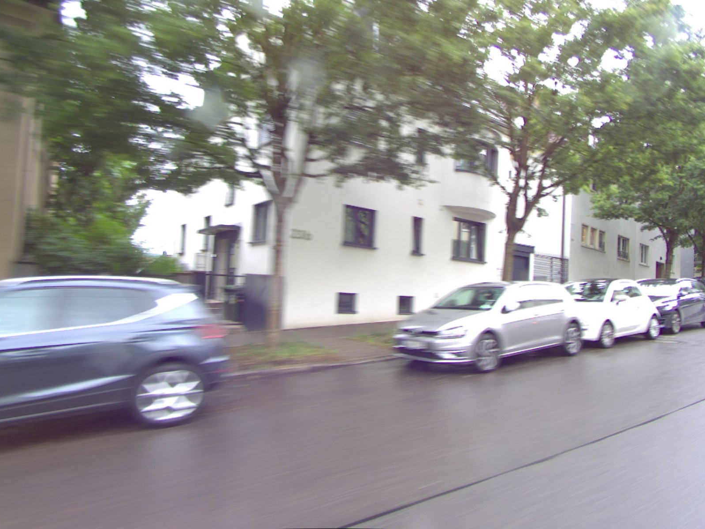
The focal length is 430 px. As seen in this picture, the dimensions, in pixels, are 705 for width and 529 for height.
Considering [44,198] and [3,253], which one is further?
[44,198]

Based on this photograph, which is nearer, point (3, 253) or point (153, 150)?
point (153, 150)

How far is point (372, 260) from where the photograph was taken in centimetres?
1381

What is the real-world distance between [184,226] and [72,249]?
36.3 ft

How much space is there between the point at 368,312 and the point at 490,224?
678cm

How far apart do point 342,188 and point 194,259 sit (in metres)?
6.91

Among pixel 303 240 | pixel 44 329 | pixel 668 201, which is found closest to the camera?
pixel 44 329

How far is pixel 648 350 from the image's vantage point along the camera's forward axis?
882cm

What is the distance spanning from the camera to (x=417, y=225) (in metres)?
15.1

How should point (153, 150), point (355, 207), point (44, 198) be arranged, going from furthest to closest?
1. point (44, 198)
2. point (355, 207)
3. point (153, 150)

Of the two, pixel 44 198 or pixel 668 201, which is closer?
pixel 44 198

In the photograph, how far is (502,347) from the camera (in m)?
7.46

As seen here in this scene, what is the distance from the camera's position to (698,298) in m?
13.6

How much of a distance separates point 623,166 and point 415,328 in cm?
1039

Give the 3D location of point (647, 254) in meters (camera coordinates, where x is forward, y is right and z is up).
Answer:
(30.35, 20.04, 0.67)

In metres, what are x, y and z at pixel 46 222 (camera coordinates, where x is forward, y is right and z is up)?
(10.28, -7.47, 0.98)

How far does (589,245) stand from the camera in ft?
76.7

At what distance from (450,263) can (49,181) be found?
16018 mm

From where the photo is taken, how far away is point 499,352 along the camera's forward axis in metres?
7.40

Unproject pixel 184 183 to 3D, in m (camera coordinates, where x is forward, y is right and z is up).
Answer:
(9.35, -3.67, 1.71)

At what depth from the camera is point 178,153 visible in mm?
8014

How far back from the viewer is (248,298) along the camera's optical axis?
1149 cm

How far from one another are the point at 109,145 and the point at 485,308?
739cm
